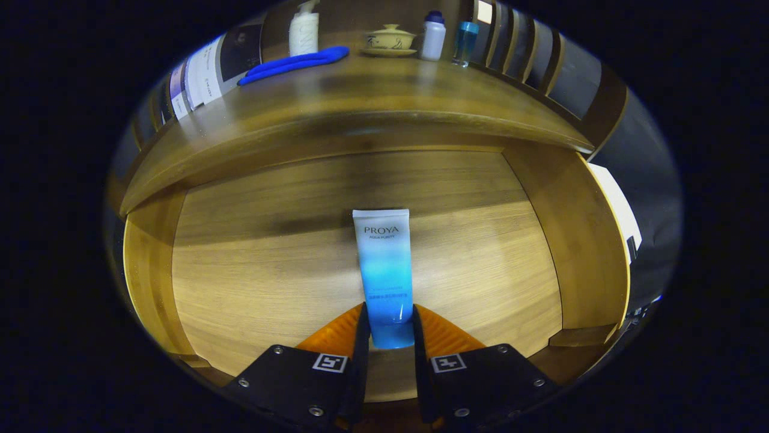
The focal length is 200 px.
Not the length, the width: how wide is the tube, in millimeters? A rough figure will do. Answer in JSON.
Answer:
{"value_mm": 33}
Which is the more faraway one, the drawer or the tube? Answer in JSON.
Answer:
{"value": "drawer"}
